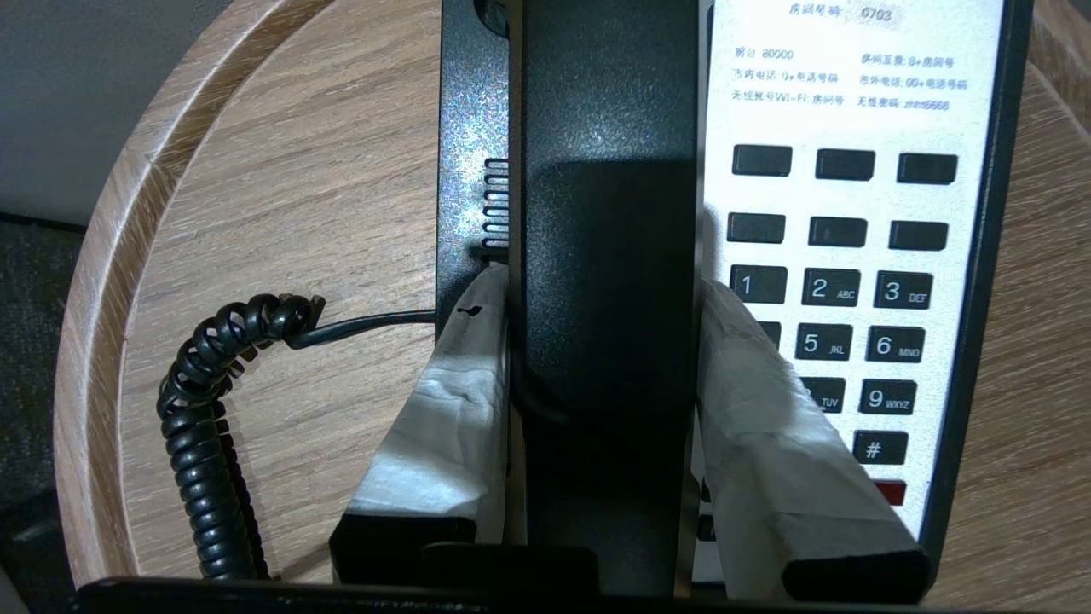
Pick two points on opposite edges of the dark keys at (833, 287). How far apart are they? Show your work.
Actual span: about 1.5 cm
Edges: (803, 286), (858, 288)
Span in the image = sqrt((858 - 803)^2 + (288 - 286)^2) = 55 px
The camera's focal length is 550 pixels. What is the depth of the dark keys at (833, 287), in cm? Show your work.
Depth = focal length * actual span / span in the image = 550 * 1.5 / 55 = 15.0 cm
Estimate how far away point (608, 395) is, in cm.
12.1
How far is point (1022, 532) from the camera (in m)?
0.20
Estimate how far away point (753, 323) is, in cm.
12.1
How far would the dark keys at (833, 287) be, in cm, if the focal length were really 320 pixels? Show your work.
Depth = focal length * actual span / span in the image = 320 * 1.5 / 55 = 8.7 cm
